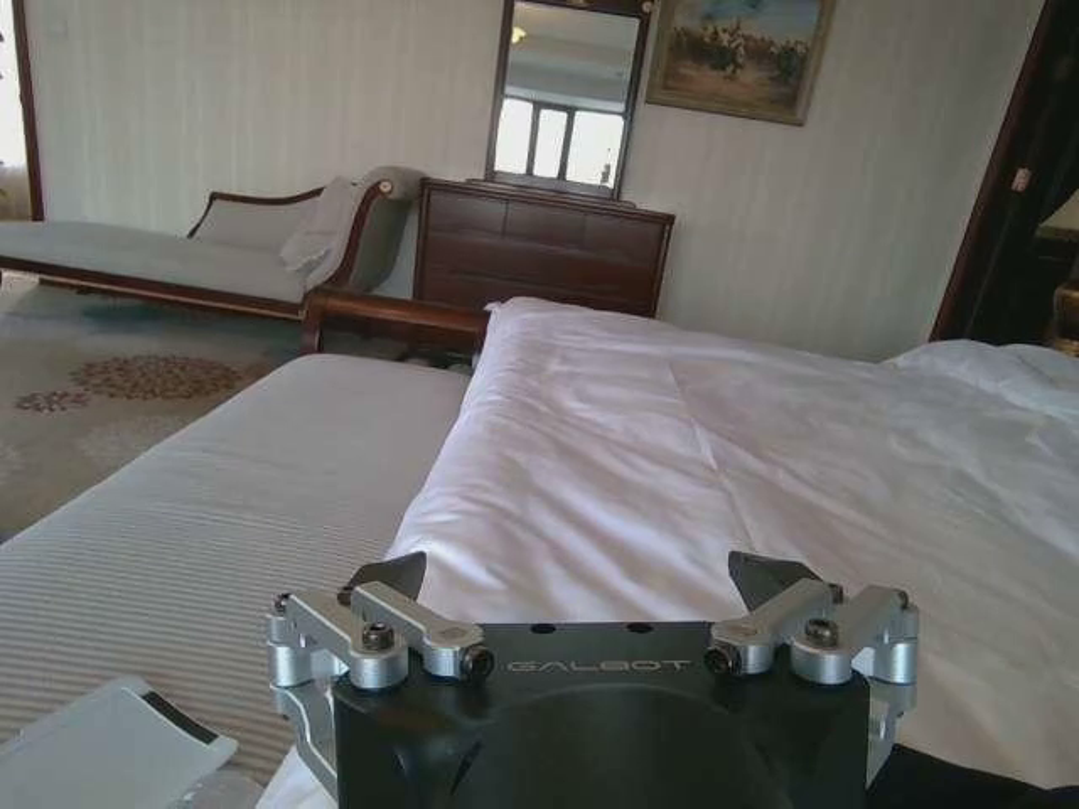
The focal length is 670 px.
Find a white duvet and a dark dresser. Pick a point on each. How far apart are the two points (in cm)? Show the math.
White duvet: pixel (619, 450), depth ≈ 79.9 cm
Dark dresser: pixel (496, 243), depth ≈ 302.3 cm
Difference in the image plane ≈ 87.5 cm
Depth difference = 302.3 − 79.9 = 222.4 cm
Total distance = √(difference in the image plane² + depth difference²) = √(87.5² + 222.4²) = 239.0 cm
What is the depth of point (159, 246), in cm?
304.0
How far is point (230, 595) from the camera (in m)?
0.697
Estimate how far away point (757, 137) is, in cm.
329.2
